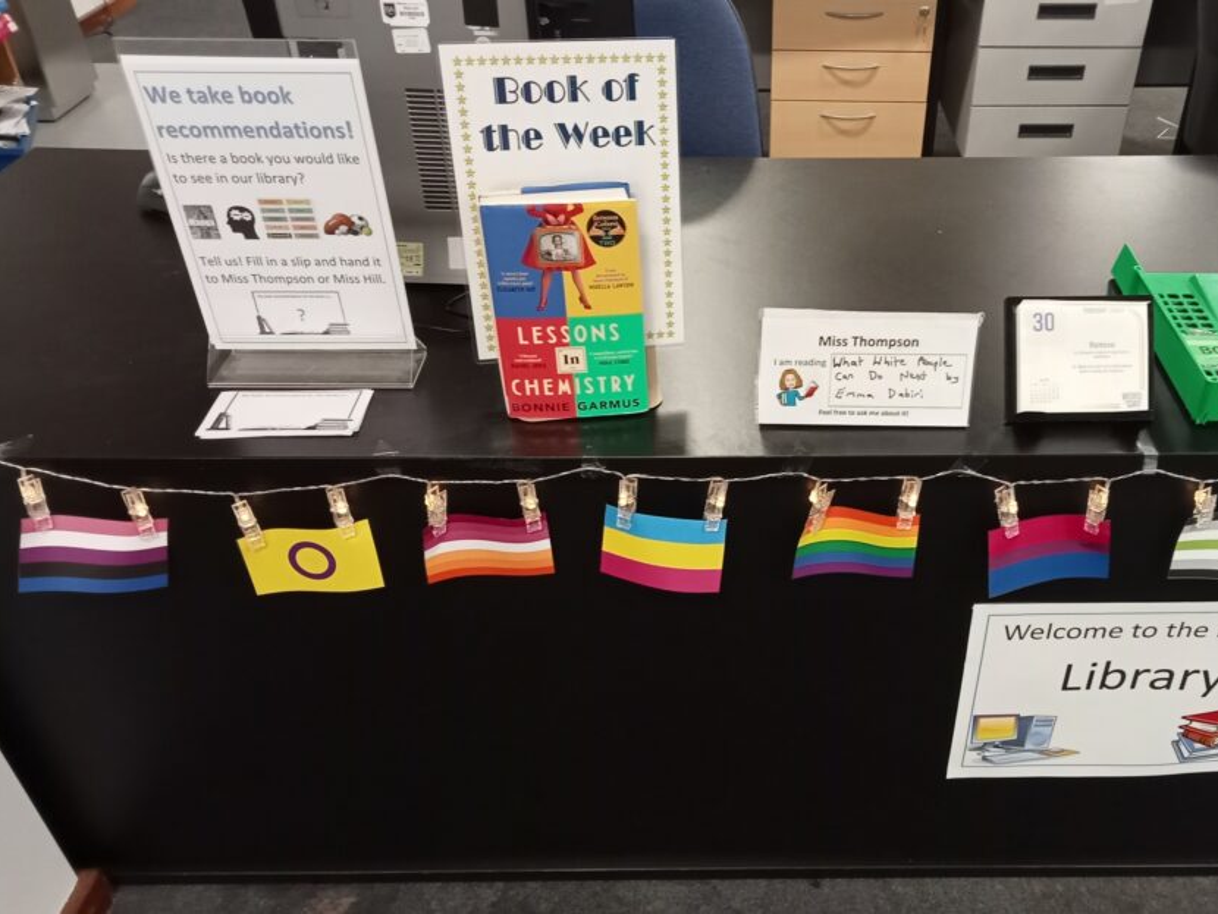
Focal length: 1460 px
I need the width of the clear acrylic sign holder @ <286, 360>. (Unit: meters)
0.19 m

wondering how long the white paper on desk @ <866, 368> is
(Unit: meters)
0.19 m

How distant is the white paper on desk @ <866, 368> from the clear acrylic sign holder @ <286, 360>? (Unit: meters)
0.53 m

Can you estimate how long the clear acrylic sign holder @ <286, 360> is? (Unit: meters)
0.33 m

